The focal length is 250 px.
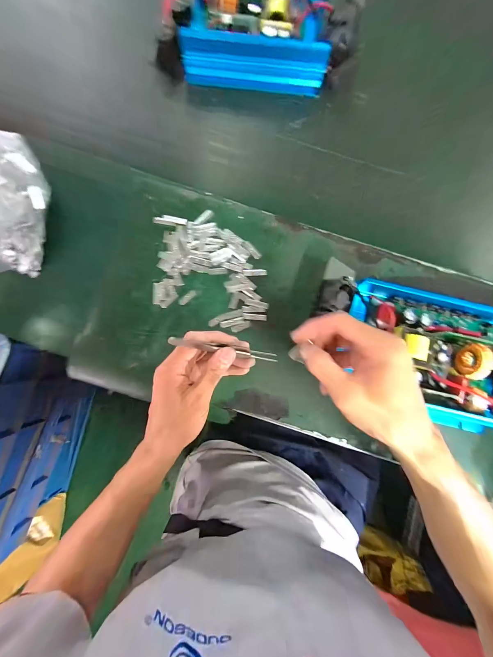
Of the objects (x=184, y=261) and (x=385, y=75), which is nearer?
(x=184, y=261)

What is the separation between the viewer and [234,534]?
1.052 ft

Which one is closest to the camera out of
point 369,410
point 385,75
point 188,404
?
point 369,410

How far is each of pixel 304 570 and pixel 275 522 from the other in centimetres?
6.5

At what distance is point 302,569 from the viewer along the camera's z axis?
29.0 cm

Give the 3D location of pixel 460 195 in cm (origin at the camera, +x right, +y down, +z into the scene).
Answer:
(103.8, -64.6, 119.6)

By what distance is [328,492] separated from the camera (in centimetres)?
45.2

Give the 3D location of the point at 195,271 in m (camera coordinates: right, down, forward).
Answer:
(-0.073, -0.081, 0.348)

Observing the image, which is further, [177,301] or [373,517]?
[373,517]

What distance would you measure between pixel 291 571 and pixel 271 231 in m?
0.429

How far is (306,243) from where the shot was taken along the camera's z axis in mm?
352

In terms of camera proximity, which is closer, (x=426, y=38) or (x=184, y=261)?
(x=184, y=261)

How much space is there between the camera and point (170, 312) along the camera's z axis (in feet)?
1.127

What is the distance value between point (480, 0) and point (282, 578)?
143.7 cm

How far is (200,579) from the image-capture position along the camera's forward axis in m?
0.253

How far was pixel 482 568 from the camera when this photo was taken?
214mm

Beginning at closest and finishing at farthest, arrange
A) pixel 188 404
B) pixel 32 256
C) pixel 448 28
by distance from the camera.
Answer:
1. pixel 188 404
2. pixel 32 256
3. pixel 448 28

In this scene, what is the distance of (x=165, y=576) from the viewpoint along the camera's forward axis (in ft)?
0.804

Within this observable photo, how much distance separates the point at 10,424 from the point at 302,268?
684 mm

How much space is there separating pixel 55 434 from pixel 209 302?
28.90 inches

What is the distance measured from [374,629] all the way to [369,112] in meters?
1.467

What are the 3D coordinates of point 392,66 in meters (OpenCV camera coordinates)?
(0.534, -0.958, 0.901)

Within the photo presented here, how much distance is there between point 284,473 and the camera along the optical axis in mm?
415
